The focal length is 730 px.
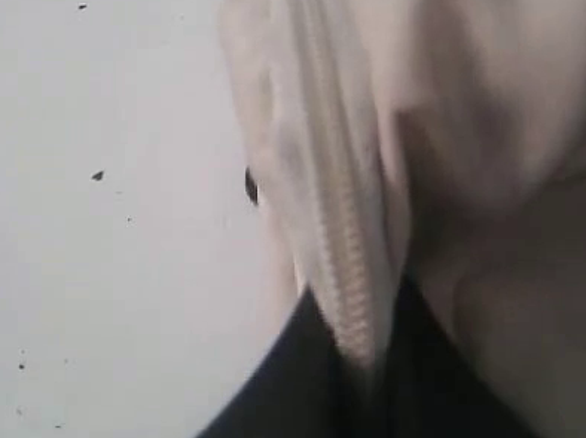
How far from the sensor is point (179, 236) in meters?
0.289

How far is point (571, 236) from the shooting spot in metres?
0.219

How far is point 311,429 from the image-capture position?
7.9cm

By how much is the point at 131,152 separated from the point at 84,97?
3.7 centimetres

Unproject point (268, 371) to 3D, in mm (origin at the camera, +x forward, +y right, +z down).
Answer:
(90, -3, 18)

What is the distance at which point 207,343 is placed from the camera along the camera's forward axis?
270 millimetres

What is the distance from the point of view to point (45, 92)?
0.324 meters

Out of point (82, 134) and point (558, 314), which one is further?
point (82, 134)

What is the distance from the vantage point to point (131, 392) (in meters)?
0.264

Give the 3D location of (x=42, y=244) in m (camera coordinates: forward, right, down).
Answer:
(0.291, -0.095, 0.009)

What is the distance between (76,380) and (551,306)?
0.528 feet

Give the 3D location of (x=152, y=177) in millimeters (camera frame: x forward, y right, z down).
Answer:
(302, -57, -17)

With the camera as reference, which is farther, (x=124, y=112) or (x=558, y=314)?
(x=124, y=112)

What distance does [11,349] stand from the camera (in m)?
0.274

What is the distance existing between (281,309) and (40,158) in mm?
121

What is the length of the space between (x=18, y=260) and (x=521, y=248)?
185mm

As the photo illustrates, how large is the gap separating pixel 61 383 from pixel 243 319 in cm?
6.4

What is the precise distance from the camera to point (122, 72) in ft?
1.074

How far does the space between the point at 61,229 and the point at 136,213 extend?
2.8 cm

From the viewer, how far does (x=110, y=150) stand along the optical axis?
1.013ft
